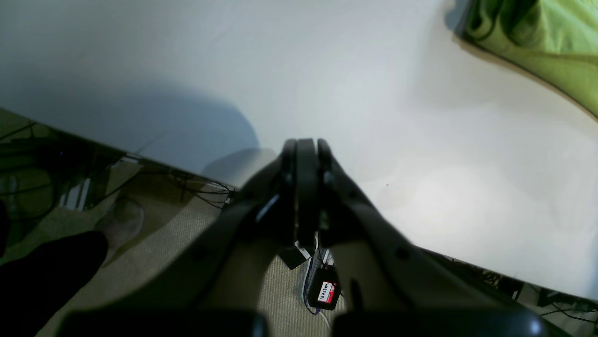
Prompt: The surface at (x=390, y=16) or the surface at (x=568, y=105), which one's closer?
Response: the surface at (x=390, y=16)

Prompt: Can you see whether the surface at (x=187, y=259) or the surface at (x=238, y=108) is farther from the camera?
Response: the surface at (x=238, y=108)

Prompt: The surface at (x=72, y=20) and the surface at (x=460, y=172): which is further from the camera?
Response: the surface at (x=460, y=172)

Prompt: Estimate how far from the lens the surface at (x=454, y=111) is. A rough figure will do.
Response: approximately 6 inches

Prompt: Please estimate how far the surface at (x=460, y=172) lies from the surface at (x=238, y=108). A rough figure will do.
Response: approximately 6 inches

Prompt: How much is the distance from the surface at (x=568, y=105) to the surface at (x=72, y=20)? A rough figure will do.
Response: approximately 12 inches

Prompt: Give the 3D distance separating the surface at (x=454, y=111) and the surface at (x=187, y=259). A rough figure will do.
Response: approximately 7 inches

